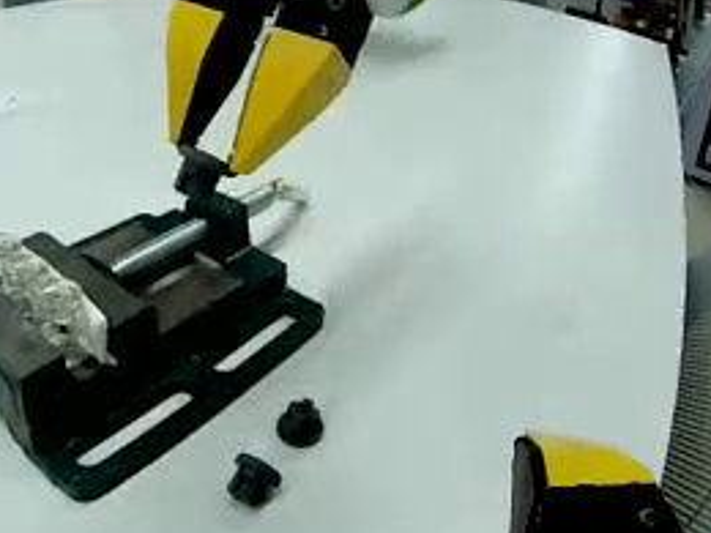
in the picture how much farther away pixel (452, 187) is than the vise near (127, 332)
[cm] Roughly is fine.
24
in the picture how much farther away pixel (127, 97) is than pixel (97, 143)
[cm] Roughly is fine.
10
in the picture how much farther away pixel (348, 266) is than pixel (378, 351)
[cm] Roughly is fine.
6
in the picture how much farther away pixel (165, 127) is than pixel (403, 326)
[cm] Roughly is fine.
17
